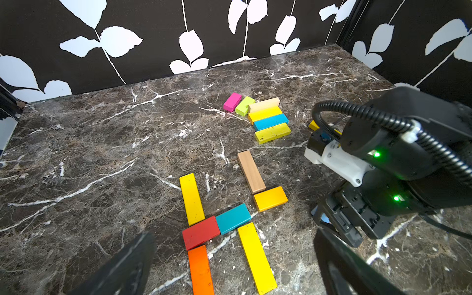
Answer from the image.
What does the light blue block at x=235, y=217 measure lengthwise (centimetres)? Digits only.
5.8

